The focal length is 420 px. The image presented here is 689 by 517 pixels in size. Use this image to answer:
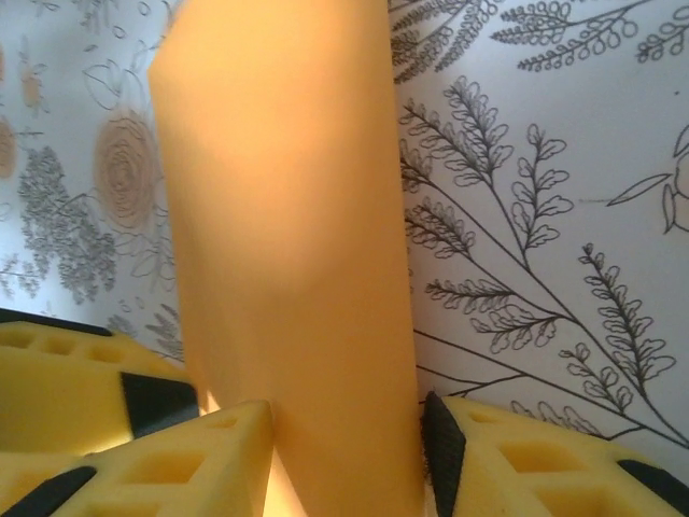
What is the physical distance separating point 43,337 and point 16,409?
2.3 centimetres

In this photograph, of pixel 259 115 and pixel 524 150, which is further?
pixel 259 115

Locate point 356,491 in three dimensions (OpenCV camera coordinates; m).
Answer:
(0.002, 0.056, 0.099)

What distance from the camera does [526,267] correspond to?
3.17 inches

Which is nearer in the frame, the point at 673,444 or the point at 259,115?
the point at 673,444

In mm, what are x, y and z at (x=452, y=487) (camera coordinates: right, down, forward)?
(20, 44, 80)

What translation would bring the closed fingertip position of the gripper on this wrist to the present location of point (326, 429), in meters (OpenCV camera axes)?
(-0.006, 0.006, 0.009)

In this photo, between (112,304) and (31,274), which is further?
(31,274)

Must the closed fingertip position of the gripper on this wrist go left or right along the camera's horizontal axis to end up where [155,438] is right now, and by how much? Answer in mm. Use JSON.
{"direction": "left", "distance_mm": 35}

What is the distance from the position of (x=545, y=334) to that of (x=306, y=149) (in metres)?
0.065

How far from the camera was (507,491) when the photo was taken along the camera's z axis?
5.6cm

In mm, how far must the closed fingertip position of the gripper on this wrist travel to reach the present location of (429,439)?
18

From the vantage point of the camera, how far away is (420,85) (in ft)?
0.289

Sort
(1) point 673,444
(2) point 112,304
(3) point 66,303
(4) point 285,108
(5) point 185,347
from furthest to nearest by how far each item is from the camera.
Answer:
1. (3) point 66,303
2. (2) point 112,304
3. (5) point 185,347
4. (4) point 285,108
5. (1) point 673,444

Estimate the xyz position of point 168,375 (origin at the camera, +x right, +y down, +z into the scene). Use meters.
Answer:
(-0.053, 0.035, 0.124)

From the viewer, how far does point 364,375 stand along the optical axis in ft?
0.318

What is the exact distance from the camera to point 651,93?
6.8 centimetres

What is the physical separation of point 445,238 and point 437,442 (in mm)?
43

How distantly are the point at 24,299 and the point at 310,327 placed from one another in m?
0.186

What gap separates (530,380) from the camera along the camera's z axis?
0.270ft

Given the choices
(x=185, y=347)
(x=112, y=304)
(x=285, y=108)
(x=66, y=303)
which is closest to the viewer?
(x=285, y=108)

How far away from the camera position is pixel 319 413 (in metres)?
0.102

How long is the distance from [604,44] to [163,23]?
4.86 inches

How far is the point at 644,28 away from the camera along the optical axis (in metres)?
0.067

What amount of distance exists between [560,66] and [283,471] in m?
0.113

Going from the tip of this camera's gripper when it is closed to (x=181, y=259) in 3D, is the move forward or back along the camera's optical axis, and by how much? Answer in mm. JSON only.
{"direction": "forward", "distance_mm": 42}

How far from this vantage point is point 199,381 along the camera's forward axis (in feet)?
0.432
